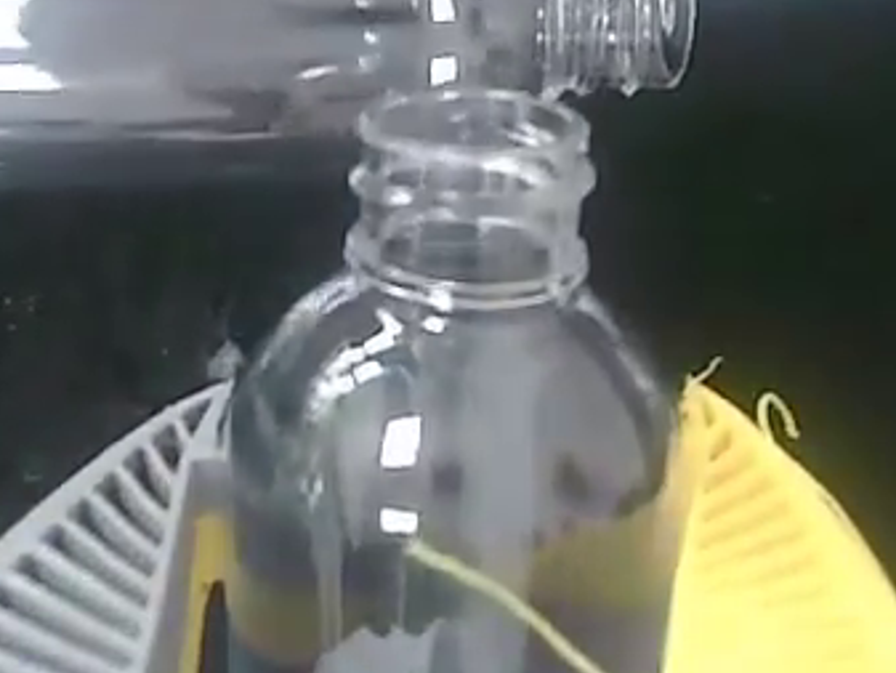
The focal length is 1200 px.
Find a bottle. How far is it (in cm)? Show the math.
Location: (453, 403)
Opposite edges: (235, 500), (652, 500)
Apparent size = 652 - 235 = 417 px
Physical size ≈ 3.8 cm
Depth = focal length * physical size / apparent size = 1200 * 3.8 / 417 = 10.9 cm
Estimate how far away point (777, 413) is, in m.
0.168
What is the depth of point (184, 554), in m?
0.106
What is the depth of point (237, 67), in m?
0.133
